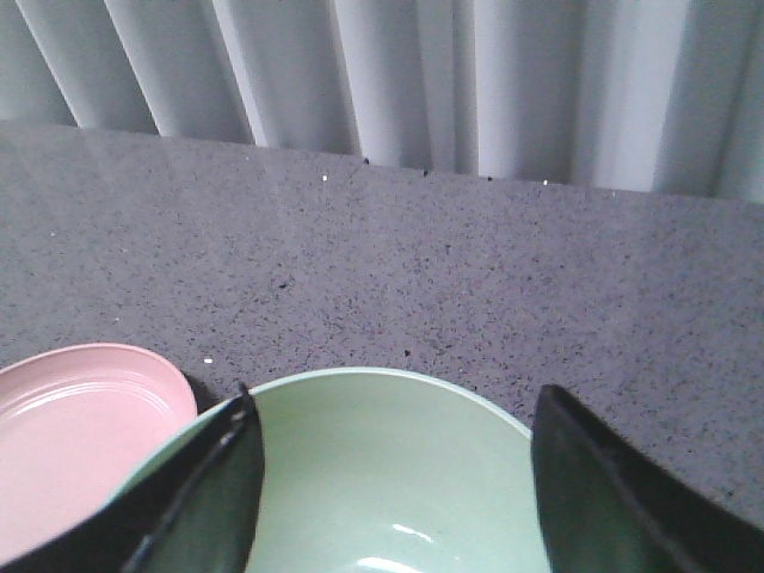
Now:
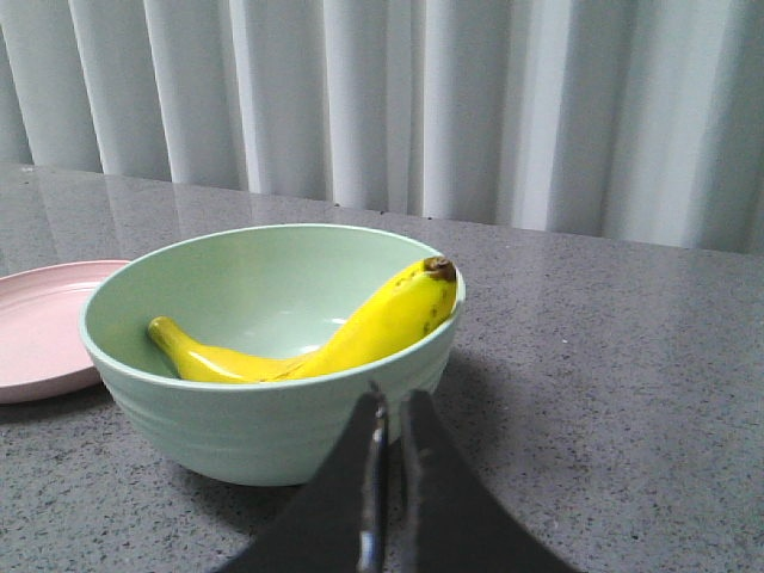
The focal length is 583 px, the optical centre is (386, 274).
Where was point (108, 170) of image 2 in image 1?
[82, 122]
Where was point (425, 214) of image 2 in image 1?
[482, 170]
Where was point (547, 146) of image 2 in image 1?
[658, 81]
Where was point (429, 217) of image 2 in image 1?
[488, 177]
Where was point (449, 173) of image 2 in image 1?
[512, 119]
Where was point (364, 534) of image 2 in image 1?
on the gripper
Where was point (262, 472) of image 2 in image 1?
out of view
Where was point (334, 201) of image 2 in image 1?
[362, 153]
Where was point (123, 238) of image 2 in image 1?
[108, 257]
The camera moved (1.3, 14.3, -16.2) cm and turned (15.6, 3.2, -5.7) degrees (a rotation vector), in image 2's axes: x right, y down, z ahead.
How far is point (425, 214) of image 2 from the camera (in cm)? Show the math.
In image 1: (482, 170)
Lens distortion: small
Without the rotation = (482, 170) rotated by (-15.6, -3.2, 5.7) degrees = (450, 338)
Parallax in y = 338 - 214 = 124 px
Pixels from centre = 338 - 274 = 64 px
Depth = (focal length * move down - pixels from centre * move ahead) / parallax = (583 * 14.3 - 64 * (-16.2)) / 124 = (8336.9 - (-1036.8)) / 124 = 9373.7 / 124 = 75.6 cm
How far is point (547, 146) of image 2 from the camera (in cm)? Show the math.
In image 1: (658, 81)
Lens distortion: small
Without the rotation = (658, 81) rotated by (-15.6, -3.2, 5.7) degrees = (617, 273)
Parallax in y = 273 - 146 = 127 px
Pixels from centre = 273 - 274 = -1 px
Depth = (focal length * move down - pixels from centre * move ahead) / parallax = (583 * 14.3 - (-1) * (-16.2)) / 127 = (8336.9 - 16.2) / 127 = 8320.7 / 127 = 65.5 cm
